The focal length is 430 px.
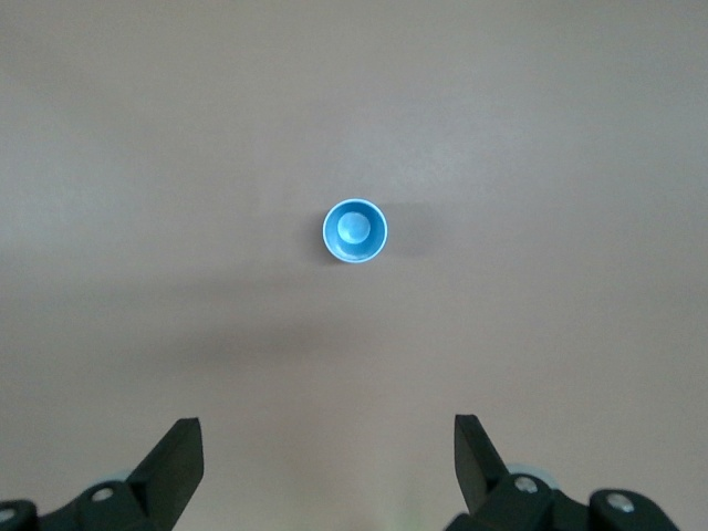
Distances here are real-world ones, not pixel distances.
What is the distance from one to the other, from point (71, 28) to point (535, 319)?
77.8 centimetres

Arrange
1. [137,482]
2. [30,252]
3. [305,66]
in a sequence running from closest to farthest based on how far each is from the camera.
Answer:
[137,482], [305,66], [30,252]

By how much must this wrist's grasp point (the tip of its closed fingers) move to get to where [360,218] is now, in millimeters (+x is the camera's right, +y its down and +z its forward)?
(15, -128, 435)

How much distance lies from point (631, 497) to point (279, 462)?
2.175ft

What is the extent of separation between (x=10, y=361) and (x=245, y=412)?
369mm

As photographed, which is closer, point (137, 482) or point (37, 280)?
point (137, 482)

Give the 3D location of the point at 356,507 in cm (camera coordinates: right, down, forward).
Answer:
(0.0, 38.8, 68.8)

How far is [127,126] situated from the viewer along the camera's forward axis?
60.2cm

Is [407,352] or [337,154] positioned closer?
[337,154]

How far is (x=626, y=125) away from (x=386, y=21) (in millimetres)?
366

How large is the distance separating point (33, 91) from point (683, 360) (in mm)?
1030

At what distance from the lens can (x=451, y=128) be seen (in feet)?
1.97

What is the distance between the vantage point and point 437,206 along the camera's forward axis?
0.62m

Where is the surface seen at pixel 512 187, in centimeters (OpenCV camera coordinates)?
(22.3, -11.4, 61.2)

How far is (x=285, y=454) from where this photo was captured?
675mm

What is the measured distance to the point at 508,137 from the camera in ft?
1.97

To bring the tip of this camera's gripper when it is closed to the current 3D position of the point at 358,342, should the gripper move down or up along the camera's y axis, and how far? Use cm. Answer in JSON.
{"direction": "down", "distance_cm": 5.4}

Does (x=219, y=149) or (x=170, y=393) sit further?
(x=170, y=393)

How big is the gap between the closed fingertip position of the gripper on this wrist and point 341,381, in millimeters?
505

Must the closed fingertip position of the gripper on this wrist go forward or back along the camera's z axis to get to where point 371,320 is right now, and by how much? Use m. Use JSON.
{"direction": "forward", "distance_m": 0.478}

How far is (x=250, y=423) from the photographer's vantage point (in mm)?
667

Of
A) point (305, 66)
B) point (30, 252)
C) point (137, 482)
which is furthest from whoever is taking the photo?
point (30, 252)

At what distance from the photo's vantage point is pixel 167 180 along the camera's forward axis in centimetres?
61.3

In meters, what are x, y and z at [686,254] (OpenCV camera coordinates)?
(0.485, -0.018, 0.624)

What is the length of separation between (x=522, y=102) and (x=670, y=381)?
48.2 cm

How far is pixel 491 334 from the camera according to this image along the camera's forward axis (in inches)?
25.30

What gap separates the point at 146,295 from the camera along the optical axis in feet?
2.09
